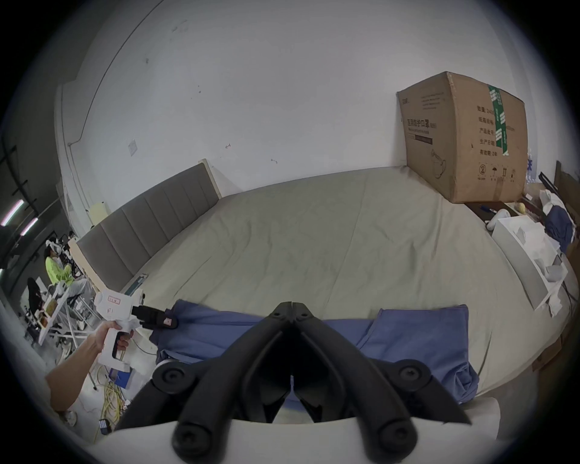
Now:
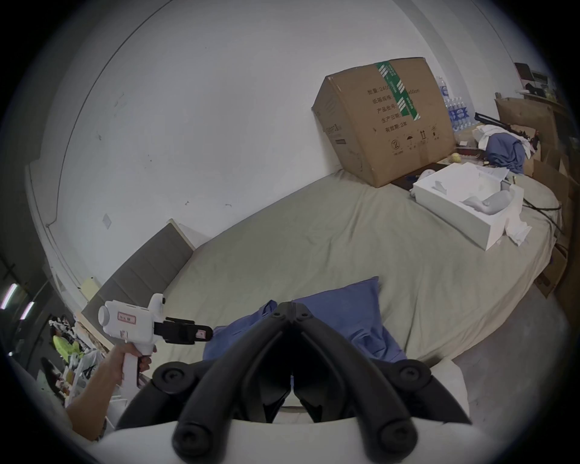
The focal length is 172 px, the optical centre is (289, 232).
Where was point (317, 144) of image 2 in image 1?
[390, 131]
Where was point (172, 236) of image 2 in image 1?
[200, 177]
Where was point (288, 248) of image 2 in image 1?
[356, 234]
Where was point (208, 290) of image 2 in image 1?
[239, 252]
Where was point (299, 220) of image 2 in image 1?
[366, 204]
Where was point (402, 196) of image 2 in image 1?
[479, 224]
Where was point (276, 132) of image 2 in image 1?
[352, 102]
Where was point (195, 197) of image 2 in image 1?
[239, 142]
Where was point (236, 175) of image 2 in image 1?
[293, 132]
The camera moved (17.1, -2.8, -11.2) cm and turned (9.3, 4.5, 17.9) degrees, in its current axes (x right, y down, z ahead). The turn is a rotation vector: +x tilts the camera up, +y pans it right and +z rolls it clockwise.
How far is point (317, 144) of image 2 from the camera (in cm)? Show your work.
Match in image 1: (390, 131)
Lens distortion: too large to triangulate
Estimated depth ≈ 112.4 cm
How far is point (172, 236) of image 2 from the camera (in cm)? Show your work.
Match in image 1: (200, 177)
Lens distortion: too large to triangulate
Estimated depth ≈ 131.4 cm
